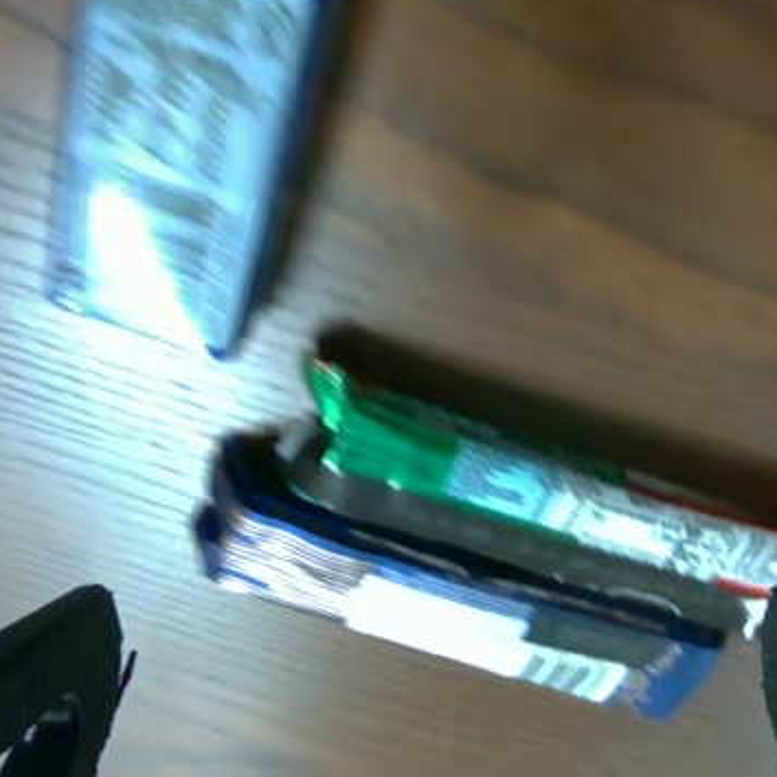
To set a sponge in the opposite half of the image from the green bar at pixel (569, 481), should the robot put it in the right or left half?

Left

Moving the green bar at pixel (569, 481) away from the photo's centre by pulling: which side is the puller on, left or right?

Right

